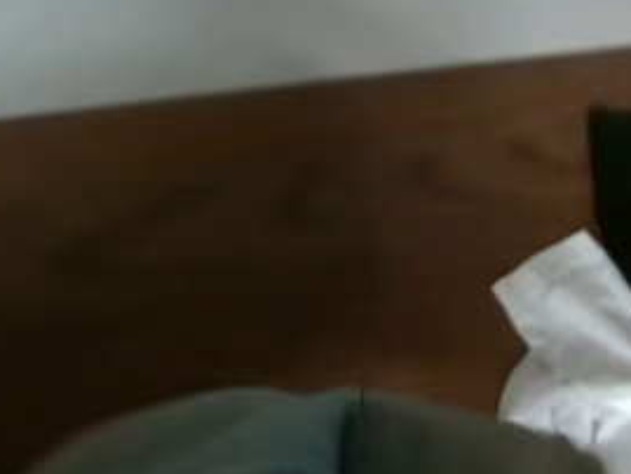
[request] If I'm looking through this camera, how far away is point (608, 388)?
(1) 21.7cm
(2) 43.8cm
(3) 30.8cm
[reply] 2
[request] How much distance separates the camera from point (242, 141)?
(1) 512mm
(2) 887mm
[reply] 1
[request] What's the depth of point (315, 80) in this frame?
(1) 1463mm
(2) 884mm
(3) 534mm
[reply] 3
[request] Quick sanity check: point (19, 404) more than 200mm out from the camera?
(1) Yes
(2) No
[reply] 1
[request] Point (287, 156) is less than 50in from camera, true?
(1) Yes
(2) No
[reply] 1
